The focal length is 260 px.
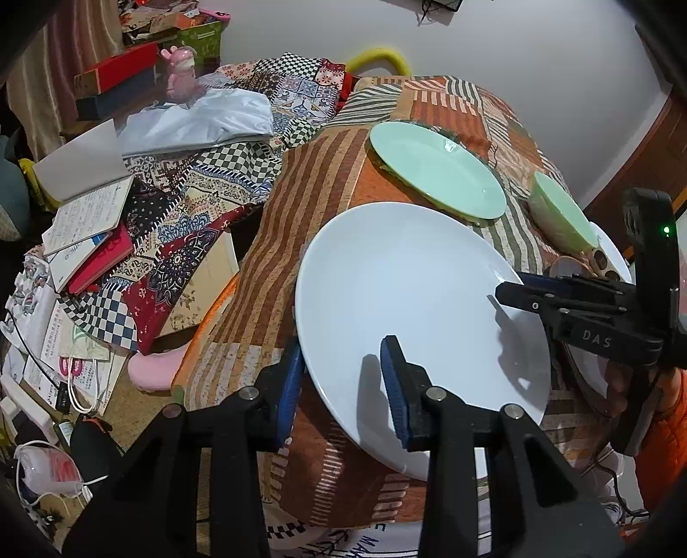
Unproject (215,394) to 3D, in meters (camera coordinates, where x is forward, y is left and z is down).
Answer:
(0.152, 0.088, 0.080)

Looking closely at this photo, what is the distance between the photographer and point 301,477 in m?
0.100

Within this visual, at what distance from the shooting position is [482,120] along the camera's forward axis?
0.482 m

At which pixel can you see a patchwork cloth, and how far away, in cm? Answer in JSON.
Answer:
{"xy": [193, 193], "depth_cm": 41.4}

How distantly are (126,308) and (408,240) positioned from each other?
13.66 inches

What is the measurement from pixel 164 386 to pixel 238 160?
41.4 cm

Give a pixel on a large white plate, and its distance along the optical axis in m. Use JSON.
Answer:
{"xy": [411, 309], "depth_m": 0.158}

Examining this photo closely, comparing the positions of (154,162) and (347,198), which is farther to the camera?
(154,162)

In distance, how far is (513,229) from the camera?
0.255 meters

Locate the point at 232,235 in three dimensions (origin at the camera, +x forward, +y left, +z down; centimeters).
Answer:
(33.0, 15.1, -5.7)

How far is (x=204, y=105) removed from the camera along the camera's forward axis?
521 millimetres

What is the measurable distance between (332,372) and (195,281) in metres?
0.242

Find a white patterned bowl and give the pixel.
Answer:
(612, 248)

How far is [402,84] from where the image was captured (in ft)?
1.775

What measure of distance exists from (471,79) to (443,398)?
178.7 centimetres

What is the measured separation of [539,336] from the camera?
0.535 ft

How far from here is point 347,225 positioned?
16.3cm

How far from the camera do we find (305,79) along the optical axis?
0.733m

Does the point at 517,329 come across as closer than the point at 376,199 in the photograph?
Yes
